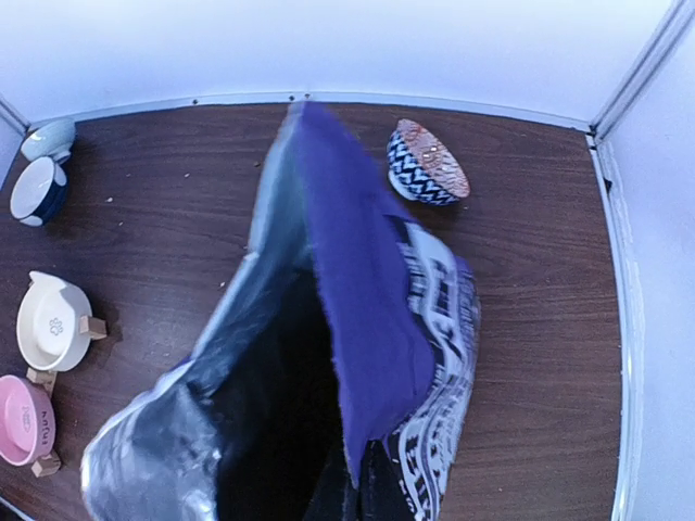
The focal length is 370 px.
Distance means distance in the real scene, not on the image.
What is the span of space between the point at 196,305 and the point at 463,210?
1.160 feet

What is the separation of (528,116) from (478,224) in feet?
0.73

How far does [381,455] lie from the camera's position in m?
0.08

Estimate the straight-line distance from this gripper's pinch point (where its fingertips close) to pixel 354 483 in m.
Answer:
0.03

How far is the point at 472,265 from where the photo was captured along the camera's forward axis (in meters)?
0.43

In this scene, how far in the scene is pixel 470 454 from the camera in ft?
1.16

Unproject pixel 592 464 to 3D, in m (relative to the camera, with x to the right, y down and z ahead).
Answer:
(0.294, 0.253, 0.336)

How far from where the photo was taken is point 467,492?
0.34 metres

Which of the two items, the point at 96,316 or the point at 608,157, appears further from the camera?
the point at 608,157

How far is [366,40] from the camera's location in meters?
0.44

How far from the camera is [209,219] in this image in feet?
1.51

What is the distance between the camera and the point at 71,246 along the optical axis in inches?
17.95

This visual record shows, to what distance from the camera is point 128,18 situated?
15.24 inches

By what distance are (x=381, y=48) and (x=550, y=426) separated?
53.0 centimetres

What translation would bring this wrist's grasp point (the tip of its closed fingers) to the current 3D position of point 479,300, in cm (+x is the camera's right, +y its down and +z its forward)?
(14.6, -0.5, 32.0)

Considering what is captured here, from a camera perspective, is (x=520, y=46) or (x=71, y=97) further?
(x=71, y=97)

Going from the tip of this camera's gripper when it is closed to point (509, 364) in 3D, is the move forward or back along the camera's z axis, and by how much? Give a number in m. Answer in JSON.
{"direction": "forward", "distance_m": 0.294}

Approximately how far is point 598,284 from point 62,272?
76.9 cm

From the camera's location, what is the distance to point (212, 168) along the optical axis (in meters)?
0.49

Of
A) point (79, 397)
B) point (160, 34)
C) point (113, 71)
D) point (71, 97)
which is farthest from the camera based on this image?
point (71, 97)

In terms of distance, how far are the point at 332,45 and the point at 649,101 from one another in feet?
1.55

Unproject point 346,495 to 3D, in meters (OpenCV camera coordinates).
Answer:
(-0.001, 0.049, 0.066)

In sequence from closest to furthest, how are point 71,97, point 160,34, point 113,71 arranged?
point 160,34, point 113,71, point 71,97

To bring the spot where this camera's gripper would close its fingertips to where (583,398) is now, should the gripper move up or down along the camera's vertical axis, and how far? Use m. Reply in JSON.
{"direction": "down", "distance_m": 0.117}

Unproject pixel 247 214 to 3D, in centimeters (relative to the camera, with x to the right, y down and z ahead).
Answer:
(-13.6, -5.6, 46.0)

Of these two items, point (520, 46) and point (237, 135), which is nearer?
point (520, 46)

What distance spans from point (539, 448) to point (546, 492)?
0.193 feet
